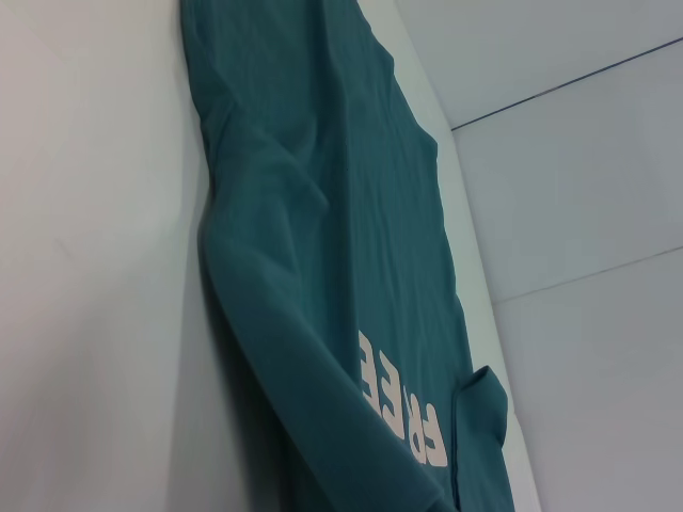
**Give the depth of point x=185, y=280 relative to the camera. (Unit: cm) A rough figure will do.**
24 centimetres.

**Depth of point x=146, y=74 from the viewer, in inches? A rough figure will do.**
10 inches.

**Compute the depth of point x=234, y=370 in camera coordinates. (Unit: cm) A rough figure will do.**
25 centimetres.

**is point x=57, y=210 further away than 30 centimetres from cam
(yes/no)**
No.

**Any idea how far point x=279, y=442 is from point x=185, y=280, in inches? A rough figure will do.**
3 inches.

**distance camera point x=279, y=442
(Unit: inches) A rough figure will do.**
11 inches.

